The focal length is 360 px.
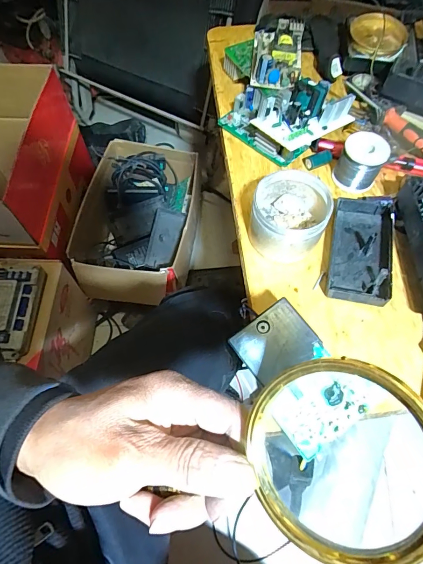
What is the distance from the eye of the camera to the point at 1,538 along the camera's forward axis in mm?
260

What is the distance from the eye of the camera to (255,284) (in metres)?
0.402

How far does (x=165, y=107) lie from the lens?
954 millimetres

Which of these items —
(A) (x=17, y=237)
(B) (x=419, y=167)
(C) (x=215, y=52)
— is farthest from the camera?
(A) (x=17, y=237)

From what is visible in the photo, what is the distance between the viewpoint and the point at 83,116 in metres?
1.180

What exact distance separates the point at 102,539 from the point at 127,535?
0.025m

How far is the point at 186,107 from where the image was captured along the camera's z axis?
3.058 feet

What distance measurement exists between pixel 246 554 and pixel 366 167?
0.755 m

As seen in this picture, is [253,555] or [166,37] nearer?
[253,555]

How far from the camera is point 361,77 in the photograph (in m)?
0.538

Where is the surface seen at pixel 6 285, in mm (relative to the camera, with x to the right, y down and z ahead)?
(-360, 7, 631)

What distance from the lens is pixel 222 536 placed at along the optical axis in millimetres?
728

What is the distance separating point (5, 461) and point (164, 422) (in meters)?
0.089

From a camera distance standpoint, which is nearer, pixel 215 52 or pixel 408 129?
pixel 408 129

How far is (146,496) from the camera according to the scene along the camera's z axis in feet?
0.668

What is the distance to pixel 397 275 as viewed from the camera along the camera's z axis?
1.324 feet

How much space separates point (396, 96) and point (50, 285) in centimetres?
64.4

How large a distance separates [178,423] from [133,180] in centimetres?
88.5

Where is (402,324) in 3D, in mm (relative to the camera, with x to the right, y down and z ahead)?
(203, 45, 382)

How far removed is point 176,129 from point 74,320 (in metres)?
0.779

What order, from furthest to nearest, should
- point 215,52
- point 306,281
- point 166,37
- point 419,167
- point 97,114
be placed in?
point 97,114, point 166,37, point 215,52, point 419,167, point 306,281

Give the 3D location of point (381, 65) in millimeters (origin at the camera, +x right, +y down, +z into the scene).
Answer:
(246, -314, 520)

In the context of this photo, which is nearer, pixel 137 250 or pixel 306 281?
pixel 306 281
